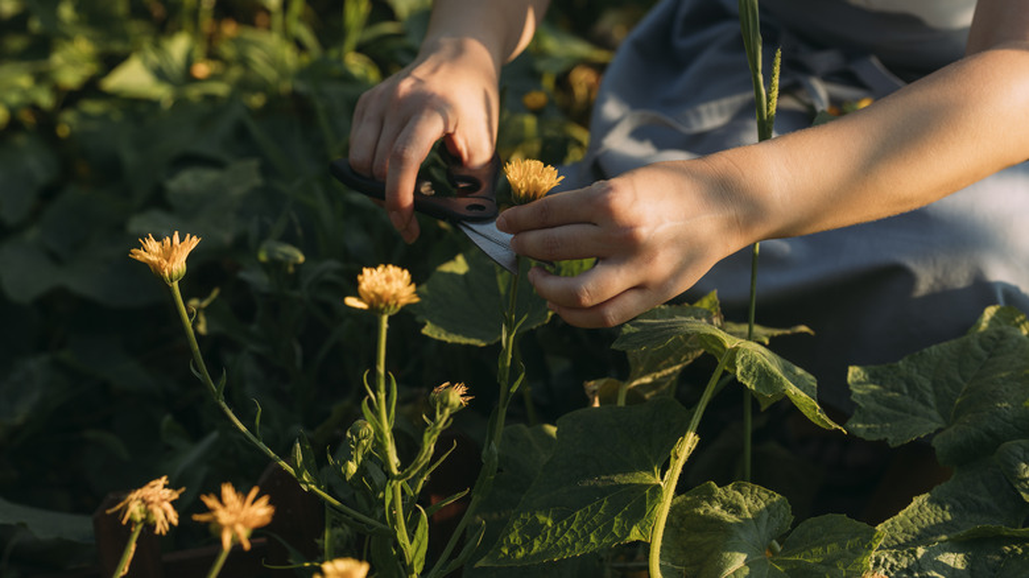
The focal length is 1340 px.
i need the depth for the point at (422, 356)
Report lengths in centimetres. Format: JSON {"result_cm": 128.2}
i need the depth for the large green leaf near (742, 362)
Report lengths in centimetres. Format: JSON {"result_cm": 86.3}
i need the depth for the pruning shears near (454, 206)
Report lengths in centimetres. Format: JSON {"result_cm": 97.8}
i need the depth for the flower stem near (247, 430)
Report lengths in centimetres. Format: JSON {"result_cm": 84.4}
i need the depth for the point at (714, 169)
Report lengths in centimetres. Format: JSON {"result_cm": 87.6}
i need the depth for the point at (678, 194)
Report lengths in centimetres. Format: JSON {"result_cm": 85.3}
